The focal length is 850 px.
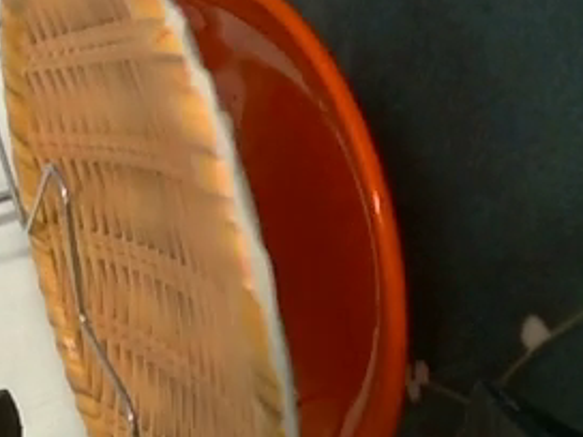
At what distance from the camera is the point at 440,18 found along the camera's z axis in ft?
0.577

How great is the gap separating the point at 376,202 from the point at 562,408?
0.186 ft

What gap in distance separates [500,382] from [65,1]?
0.130m

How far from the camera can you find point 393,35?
0.634ft

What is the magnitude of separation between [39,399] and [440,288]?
16.2 centimetres

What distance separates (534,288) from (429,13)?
0.060 m

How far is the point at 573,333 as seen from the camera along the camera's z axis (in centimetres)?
15.7

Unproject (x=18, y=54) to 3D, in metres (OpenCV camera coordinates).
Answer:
(-0.074, -0.044, 0.232)

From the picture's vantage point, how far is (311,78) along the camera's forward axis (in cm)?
19.4

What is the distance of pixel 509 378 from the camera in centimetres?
18.1

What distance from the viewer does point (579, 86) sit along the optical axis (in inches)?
5.52

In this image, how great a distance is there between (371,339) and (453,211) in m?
0.034

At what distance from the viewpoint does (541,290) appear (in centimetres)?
16.5

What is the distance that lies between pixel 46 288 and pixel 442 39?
16.7cm

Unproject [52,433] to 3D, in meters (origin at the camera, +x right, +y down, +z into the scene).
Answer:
(-0.084, 0.076, 0.290)

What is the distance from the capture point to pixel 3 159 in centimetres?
31.2

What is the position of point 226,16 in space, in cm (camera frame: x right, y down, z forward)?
(-1.6, -5.0, 21.4)

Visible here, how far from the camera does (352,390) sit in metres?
0.198
